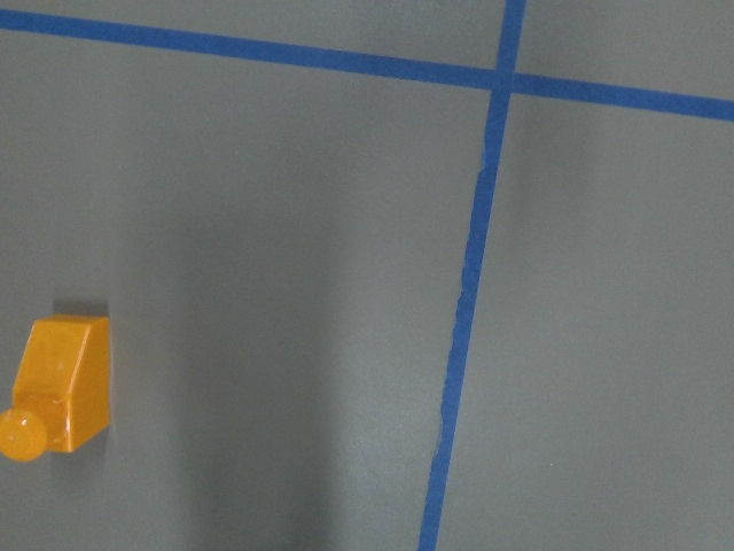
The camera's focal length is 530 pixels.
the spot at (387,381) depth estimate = 0.295 meters
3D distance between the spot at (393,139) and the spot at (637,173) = 0.128 meters
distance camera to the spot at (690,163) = 0.275 meters
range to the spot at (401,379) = 0.295 meters
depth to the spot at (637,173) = 0.277 meters
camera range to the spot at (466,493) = 0.302 meters
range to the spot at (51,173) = 0.288 meters
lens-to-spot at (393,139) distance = 0.279 meters
